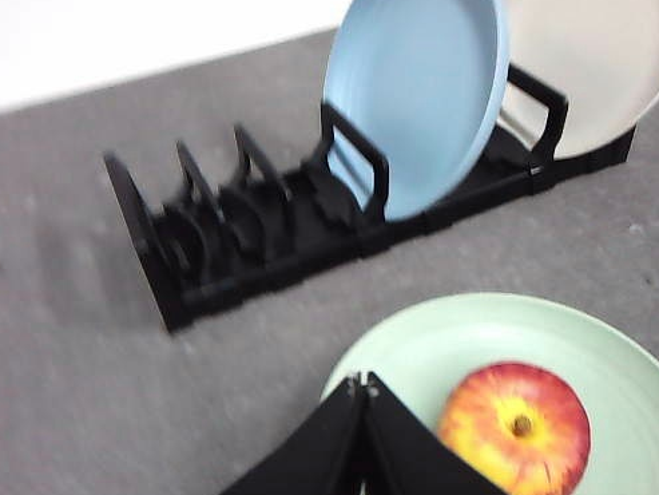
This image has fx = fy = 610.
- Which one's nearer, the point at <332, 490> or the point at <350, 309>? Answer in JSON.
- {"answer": "point at <332, 490>"}
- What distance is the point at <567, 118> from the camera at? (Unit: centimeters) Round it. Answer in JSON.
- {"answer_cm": 50}
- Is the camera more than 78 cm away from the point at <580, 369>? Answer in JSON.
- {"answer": false}
